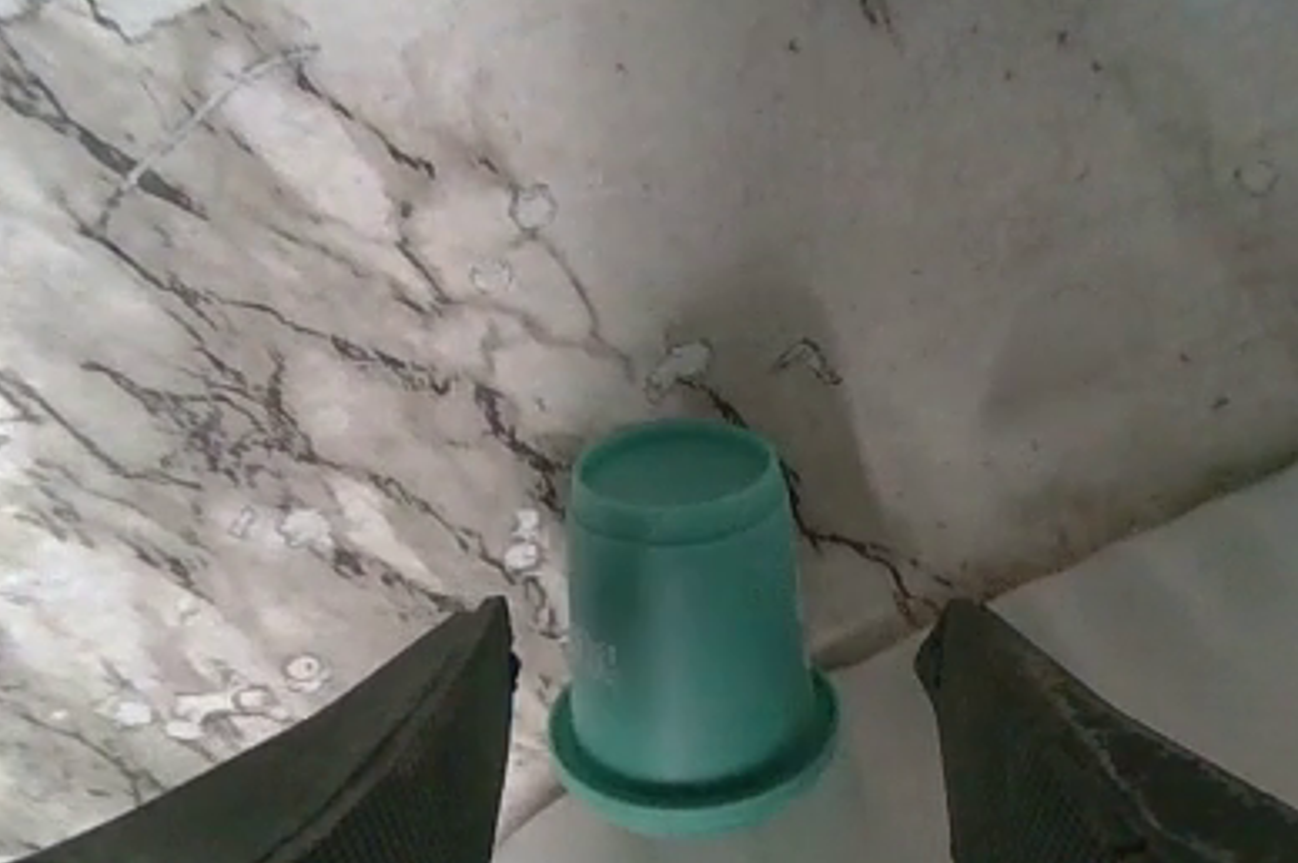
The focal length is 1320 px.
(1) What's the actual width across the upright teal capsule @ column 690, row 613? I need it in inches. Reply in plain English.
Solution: From the image, the width of the upright teal capsule @ column 690, row 613 is estimated at 1.1 in.
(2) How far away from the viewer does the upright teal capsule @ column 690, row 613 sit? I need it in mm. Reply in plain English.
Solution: The upright teal capsule @ column 690, row 613 sits 148 mm from the camera.
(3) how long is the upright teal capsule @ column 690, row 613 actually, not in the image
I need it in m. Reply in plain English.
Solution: At its longest, the upright teal capsule @ column 690, row 613 measures roughly 0.049 m.
